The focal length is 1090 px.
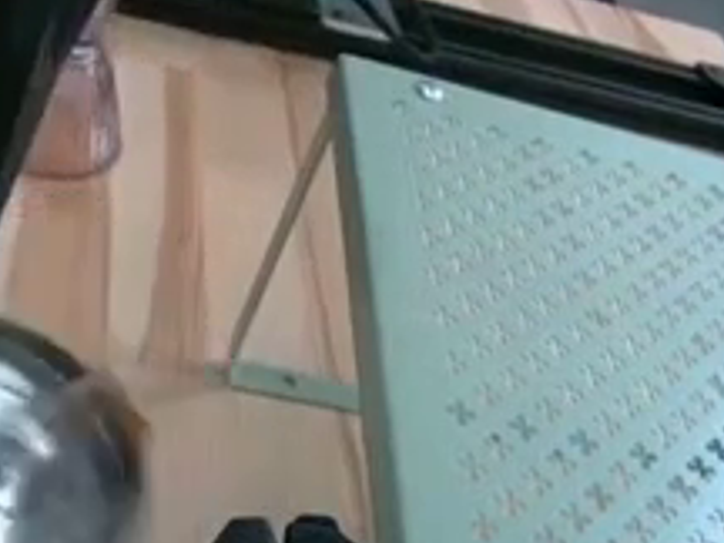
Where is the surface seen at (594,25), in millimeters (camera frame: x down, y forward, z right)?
(-179, 864, 167)

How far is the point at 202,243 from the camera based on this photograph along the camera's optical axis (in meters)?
0.509

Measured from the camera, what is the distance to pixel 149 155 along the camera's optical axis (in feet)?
1.788

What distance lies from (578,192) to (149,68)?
1.067 ft

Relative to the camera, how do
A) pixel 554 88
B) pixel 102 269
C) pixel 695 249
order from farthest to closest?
pixel 554 88 > pixel 102 269 > pixel 695 249

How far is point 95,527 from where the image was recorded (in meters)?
0.242

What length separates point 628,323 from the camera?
30.3 centimetres

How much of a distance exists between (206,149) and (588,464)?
355 mm

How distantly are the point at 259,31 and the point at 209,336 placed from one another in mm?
256

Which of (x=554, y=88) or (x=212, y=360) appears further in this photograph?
(x=554, y=88)

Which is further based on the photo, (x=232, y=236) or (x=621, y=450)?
(x=232, y=236)

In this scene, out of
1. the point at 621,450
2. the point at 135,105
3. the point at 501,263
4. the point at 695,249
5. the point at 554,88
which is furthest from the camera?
the point at 554,88

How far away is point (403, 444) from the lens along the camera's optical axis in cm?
23.7

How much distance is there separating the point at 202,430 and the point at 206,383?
2.6 centimetres

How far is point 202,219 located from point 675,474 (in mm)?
307

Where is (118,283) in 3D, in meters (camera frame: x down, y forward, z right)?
(0.005, 0.467, -0.105)

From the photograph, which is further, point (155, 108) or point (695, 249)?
point (155, 108)

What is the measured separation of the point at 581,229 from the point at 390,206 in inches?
2.37

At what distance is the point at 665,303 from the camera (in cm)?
31.7

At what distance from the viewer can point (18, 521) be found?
23.3 centimetres

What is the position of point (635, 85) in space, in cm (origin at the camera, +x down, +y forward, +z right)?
(-12.1, 77.9, 17.7)

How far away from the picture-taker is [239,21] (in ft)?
2.146

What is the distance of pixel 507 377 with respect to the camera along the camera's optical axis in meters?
0.266
